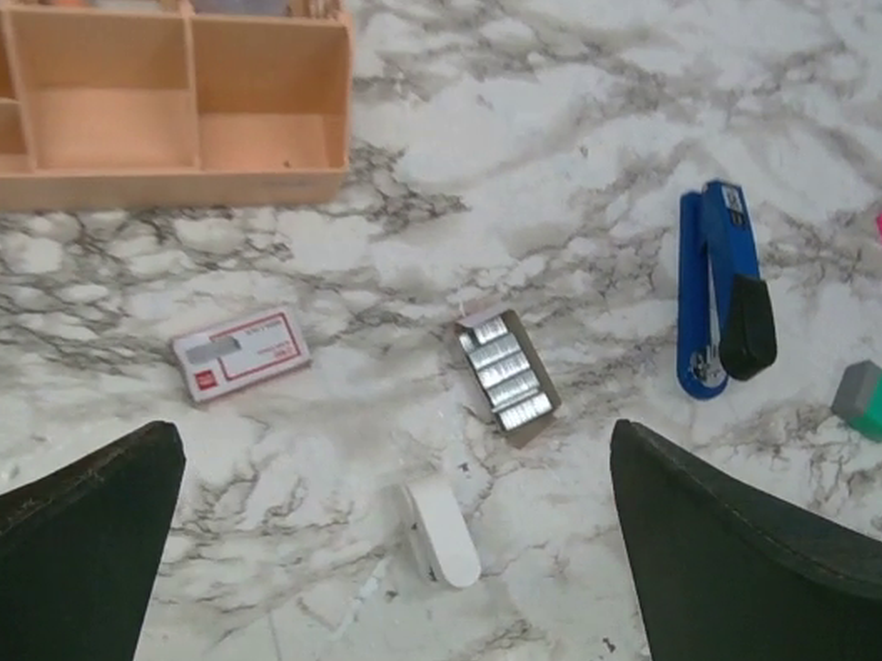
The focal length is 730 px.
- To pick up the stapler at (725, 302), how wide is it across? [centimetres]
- 5.7 centimetres.
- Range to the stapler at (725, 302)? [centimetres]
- 46.4 centimetres.
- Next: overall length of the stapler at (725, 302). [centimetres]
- 13.8 centimetres.
